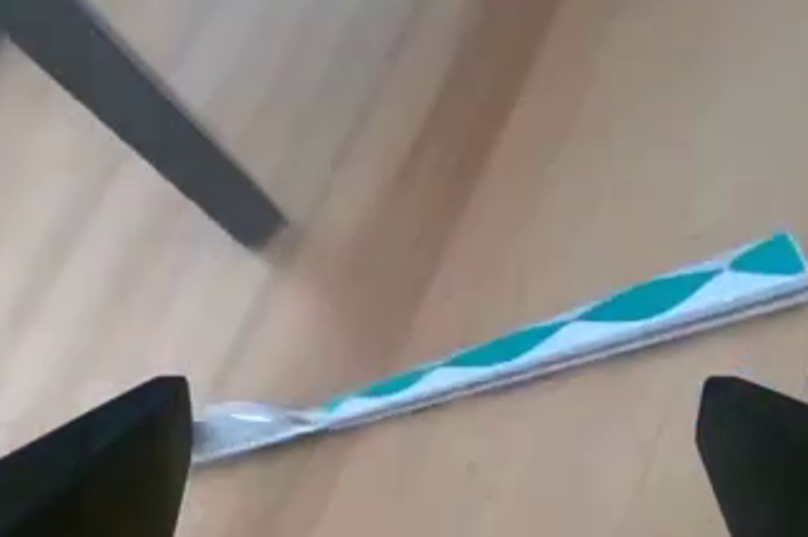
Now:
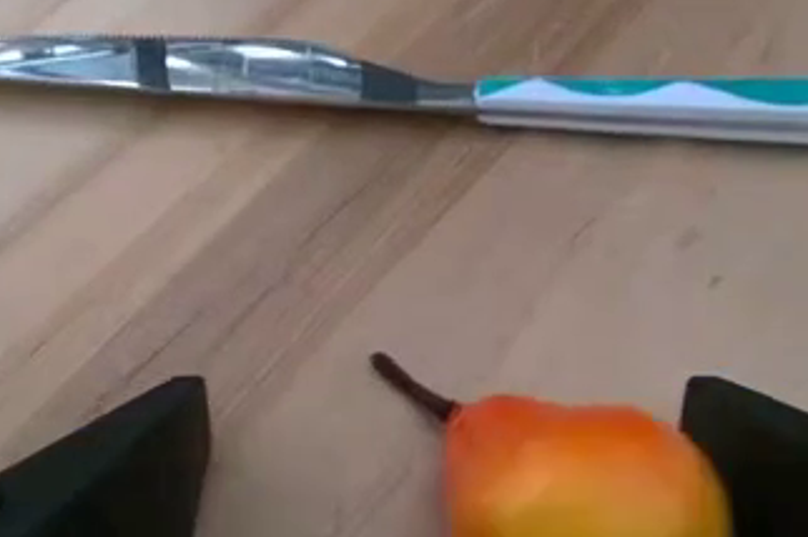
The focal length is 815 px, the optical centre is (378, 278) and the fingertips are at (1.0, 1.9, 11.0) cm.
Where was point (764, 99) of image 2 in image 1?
[488, 363]
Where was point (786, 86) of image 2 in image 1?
[502, 348]
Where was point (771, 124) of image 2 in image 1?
[502, 376]
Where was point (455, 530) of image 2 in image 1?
out of view
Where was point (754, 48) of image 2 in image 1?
[505, 299]
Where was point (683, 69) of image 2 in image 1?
[460, 335]
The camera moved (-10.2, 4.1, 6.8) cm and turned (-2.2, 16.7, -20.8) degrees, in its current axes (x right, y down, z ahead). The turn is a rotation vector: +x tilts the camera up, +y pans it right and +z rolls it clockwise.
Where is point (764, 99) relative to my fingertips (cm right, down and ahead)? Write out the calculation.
Same point in image 1: (488, 363)
Lens distortion: small
Without the rotation = (488, 363) rotated by (2.2, -16.7, 20.8) degrees = (222, 323)
Shift in x = 222 - 764 = -542 px
Pixels from centre = 222 - 378 = -156 px
Depth = (focal length × move right - pixels from centre × move ahead) / shift = (815 × (-10.2) - (-156) × 6.8) / (-542) = (-8313 - (-1060.8)) / (-542) = -7252.2 / (-542) = 13.4 cm
Right of the camera = (x - centre x) × depth / focal length = (764 - 378) × 13.4 / 815 = 6.3 cm
Down from the camera = (y - centre y) × depth / focal length = (99 - 278) × 13.4 / 815 = -2.9 cm
Offset = (right, down, depth) - fingertips = (6.3, -2.9, 13.4) - (1.0, 1.9, 11.0) = (5.3, -4.8, 2.4) cm
Between the fingers? no
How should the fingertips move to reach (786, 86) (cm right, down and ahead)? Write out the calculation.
Same point in image 1: (502, 348)
Lens distortion: small
Without the rotation = (502, 348) rotated by (2.2, -16.7, 20.8) degrees = (241, 314)
Shift in x = 241 - 786 = -545 px
Pixels from centre = 241 - 378 = -137 px
Depth = (focal length × move right - pixels from centre × move ahead) / shift = (815 × (-10.2) - (-137) × 6.8) / (-545) = (-8313 - (-931.6)) / (-545) = -7381.4 / (-545) = 13.5 cm
Right of the camera = (x - centre x) × depth / focal length = (786 - 378) × 13.5 / 815 = 6.8 cm
Down from the camera = (y - centre y) × depth / focal length = (86 - 278) × 13.5 / 815 = -3.2 cm
Offset = (right, down, depth) - fingertips = (6.8, -3.2, 13.5) - (1.0, 1.9, 11.0) = (5.8, -5.1, 2.5) cm
Between the fingers? no
